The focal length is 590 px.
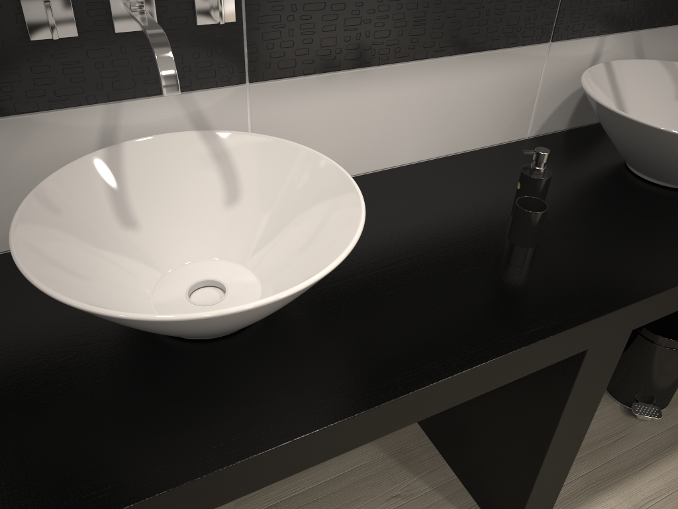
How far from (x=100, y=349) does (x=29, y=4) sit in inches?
23.0

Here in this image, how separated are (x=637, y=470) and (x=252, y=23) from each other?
1695mm

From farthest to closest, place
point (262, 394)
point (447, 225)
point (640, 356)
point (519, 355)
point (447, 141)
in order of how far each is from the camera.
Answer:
point (640, 356) → point (447, 141) → point (447, 225) → point (519, 355) → point (262, 394)

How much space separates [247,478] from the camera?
2.78ft

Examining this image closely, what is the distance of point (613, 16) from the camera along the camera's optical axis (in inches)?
64.4

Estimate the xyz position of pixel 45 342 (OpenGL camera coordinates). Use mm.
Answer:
(-494, -181, -988)

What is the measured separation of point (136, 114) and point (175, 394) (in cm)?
57

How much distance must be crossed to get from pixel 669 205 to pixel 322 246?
96 centimetres

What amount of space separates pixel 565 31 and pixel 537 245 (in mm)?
712

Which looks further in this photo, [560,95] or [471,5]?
[560,95]

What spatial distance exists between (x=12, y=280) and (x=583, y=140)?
153 cm

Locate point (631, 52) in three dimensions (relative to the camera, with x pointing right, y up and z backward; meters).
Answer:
(0.87, 0.54, -1.75)

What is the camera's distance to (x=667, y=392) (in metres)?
1.92

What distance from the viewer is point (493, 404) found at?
1494 mm

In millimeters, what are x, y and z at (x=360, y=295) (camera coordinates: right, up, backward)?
(41, -116, -1119)

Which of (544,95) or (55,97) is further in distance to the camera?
(544,95)

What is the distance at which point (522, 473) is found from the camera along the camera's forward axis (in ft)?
4.76

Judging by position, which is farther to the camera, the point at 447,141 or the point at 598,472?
the point at 598,472

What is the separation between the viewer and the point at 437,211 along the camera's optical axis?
4.53 feet

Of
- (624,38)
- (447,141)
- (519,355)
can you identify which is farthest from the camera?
(624,38)

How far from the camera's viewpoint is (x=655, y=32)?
1752 millimetres

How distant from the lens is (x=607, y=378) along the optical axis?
1.28 meters

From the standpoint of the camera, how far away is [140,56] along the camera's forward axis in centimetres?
111
